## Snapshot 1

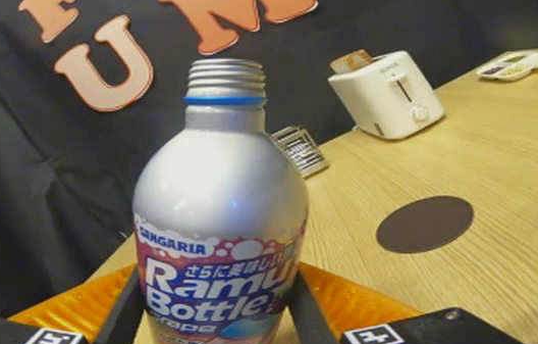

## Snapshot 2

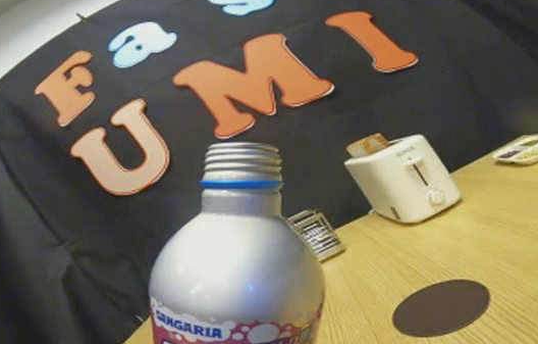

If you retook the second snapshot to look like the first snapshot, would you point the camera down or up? down
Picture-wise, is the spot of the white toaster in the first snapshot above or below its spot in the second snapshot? above
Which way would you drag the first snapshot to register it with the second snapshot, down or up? down
